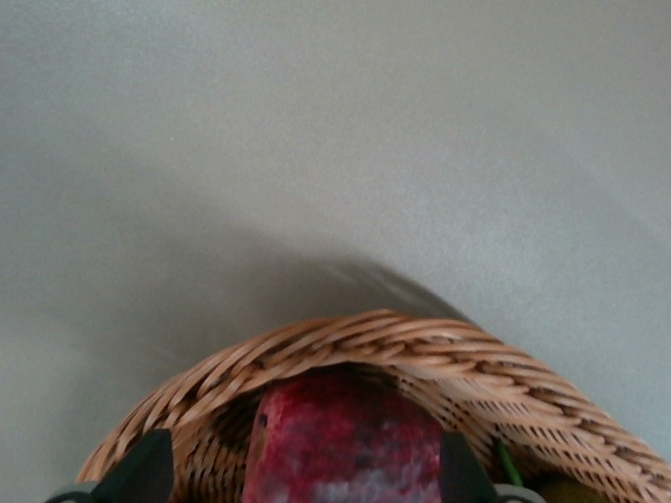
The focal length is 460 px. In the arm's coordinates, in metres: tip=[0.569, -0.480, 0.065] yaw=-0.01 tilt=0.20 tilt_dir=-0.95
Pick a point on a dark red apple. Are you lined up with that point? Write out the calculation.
Dark red apple: at (343, 462)
Spot straight below the gripper: (305, 450)
Offset right in the picture ≈ 0.014 m
Offset up in the picture ≈ -0.005 m
Picture right, in the arm's axes = (cos(yaw), sin(yaw)) = (cos(-0.01), sin(-0.01)) = (1.000, -0.010)
Picture up, in the arm's axes = (-sin(yaw), cos(yaw)) = (0.010, 1.000)
Move = offset right × picture right + offset up × picture up = 0.014 × (1.000, -0.010) + (-0.005) × (0.010, 1.000) = (0.014, -0.005) m
Goal = tip + move = (0.569, -0.480) + (0.014, -0.005) = (0.583, -0.485) m
Distance to move = √(0.014² + (-0.005)²) = 0.015 m
Lined up (within 0.02 m)? 0.015 < 0.02, so yes
